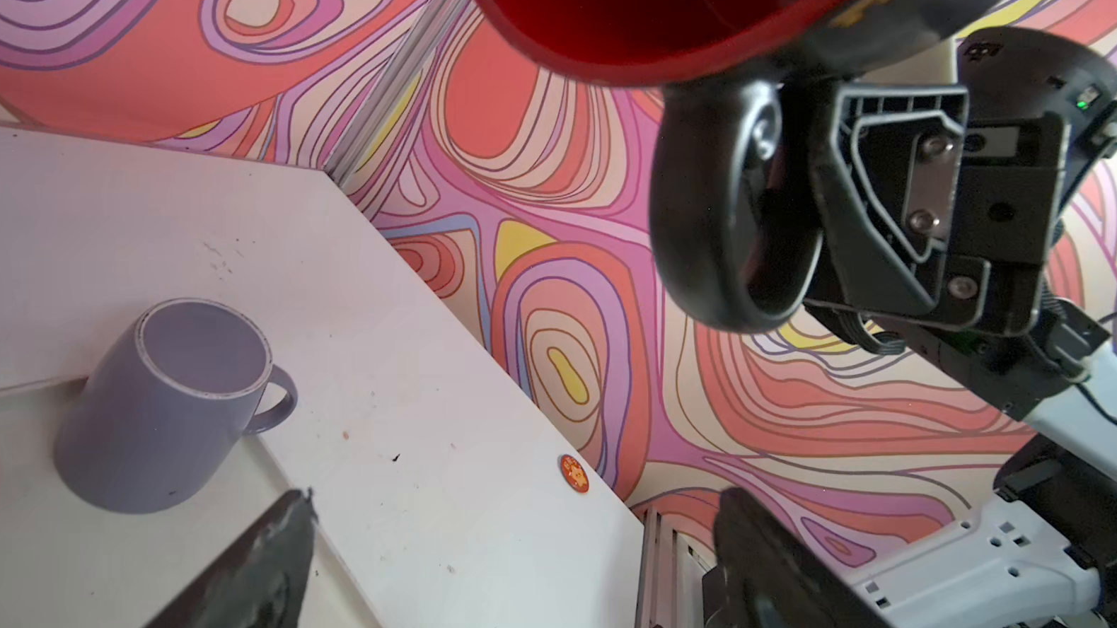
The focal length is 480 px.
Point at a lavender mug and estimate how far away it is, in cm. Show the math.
Position in the image: (158, 419)
Opposite edges: (112, 345), (215, 471)
Size in pixels = √((215 − 112)² + (471 − 345)²) = 163 px
Actual size ≈ 9.0 cm
Distance = focal length × actual size ÷ size in pixels = 480 × 9.0 ÷ 163 = 26.5 cm
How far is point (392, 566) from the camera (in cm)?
35.5
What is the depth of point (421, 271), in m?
0.819
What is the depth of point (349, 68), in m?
0.733
